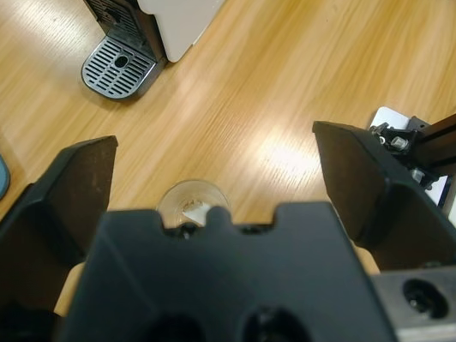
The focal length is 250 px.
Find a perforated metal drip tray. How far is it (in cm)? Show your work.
Location: (117, 70)
Opposite edges: (89, 57), (149, 87)
Size in the image = √((149 - 89)² + (87 - 57)²) = 67 px
True size ≈ 8.8 cm
Distance = focal length × true size / size in the image = 250 × 8.8 / 67 = 32.8 cm
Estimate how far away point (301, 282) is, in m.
0.044
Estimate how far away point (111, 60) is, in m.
0.339
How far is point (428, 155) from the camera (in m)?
0.269
